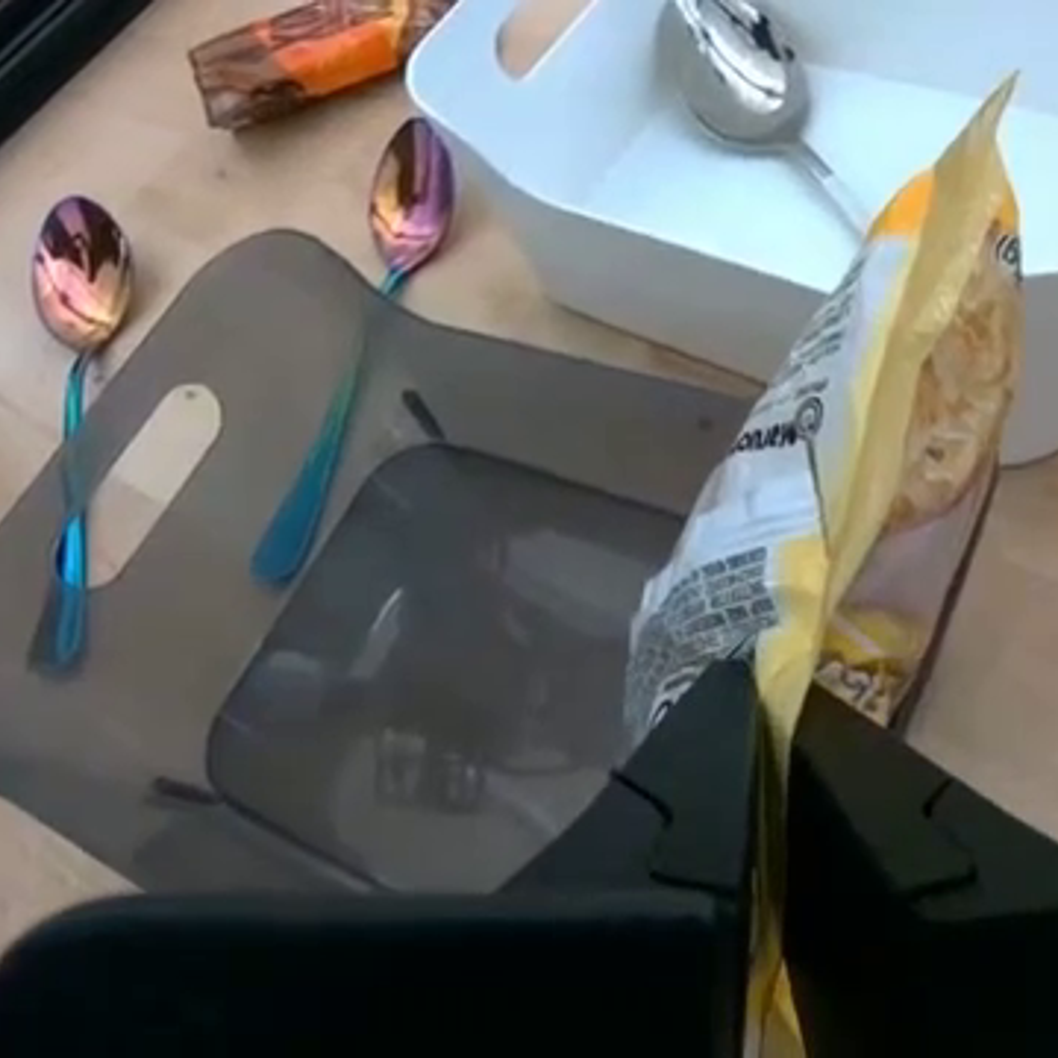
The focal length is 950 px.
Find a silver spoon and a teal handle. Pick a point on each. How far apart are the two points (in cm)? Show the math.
Silver spoon: pixel (724, 48), depth ~ 30.4 cm
Teal handle: pixel (286, 542), depth ~ 28.8 cm
Offset across the image ~ 20.9 cm
Depth offset = 30.4 - 28.8 = 1.6 cm
Total distance = sqrt(offset across the image**2 + depth offset**2) = sqrt(20.9**2 + 1.6**2) = 21.0 cm
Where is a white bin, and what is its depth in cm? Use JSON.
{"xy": [653, 254], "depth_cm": 23.7}
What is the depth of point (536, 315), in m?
0.31
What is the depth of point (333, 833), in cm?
24.0
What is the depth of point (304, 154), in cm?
38.6
